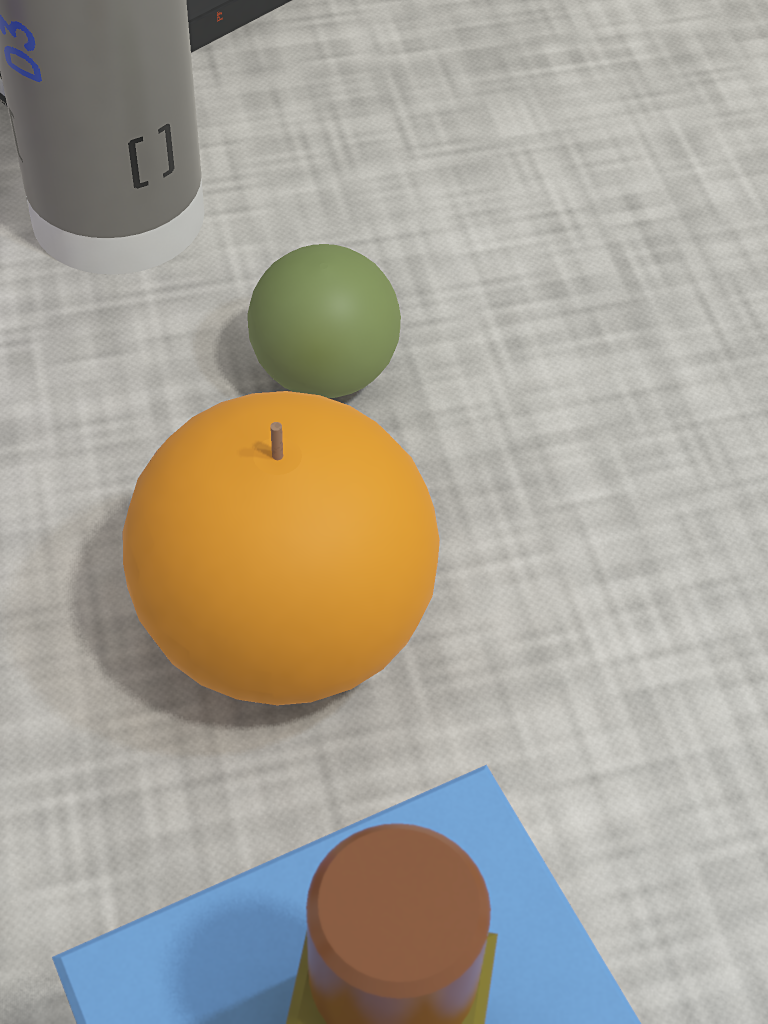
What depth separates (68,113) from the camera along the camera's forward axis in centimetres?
43.5

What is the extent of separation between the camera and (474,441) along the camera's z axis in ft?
1.464

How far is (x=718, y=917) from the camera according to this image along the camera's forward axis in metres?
0.362

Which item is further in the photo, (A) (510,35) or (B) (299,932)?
(A) (510,35)

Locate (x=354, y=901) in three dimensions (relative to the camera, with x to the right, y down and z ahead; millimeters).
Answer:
(-3, 44, 179)

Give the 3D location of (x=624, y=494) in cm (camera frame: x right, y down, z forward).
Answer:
(6.6, -0.5, 43.6)

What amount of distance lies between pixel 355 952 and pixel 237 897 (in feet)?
0.181

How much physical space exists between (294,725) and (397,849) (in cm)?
20.9

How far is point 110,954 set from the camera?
222 millimetres

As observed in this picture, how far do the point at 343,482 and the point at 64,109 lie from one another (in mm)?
154

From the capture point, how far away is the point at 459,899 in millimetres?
179

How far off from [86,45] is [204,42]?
0.461 feet

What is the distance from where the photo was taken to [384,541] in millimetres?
352

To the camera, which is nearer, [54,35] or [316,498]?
[316,498]

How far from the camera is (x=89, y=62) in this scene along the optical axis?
42.1 centimetres

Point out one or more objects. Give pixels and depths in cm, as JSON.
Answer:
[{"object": "cylinder", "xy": [396, 928], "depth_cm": 17.7}]

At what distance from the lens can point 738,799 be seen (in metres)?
0.381

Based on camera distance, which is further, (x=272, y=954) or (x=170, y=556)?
(x=170, y=556)
